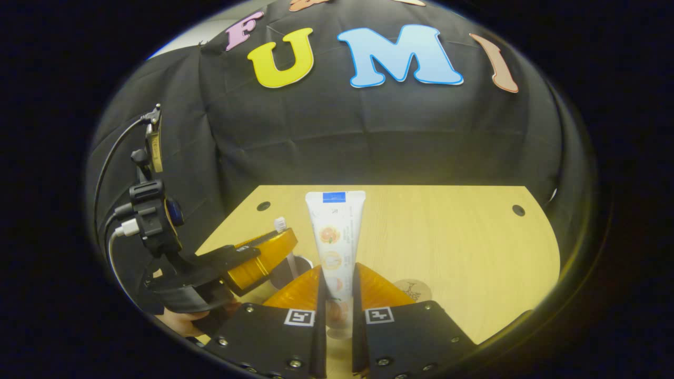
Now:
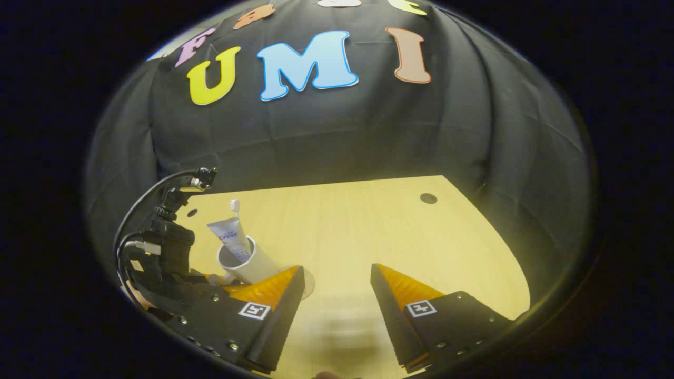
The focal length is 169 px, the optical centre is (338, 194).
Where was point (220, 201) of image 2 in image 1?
[298, 194]
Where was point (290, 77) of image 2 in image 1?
[387, 65]
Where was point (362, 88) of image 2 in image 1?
[466, 88]
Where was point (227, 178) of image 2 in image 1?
[306, 169]
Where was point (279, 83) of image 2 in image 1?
[374, 70]
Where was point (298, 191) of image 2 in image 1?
[396, 191]
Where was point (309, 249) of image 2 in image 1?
[425, 263]
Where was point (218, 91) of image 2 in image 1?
[294, 73]
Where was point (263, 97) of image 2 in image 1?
[354, 83]
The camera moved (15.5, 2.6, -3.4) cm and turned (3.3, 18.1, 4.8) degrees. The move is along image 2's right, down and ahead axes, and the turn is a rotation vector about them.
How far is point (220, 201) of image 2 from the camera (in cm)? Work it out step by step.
Same point in image 1: (298, 194)
Lens distortion: too large to triangulate
Depth by eye ≈ 54.3 cm
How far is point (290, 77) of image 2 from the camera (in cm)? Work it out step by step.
Same point in image 1: (387, 65)
Lens distortion: too large to triangulate
Depth by eye ≈ 43.5 cm
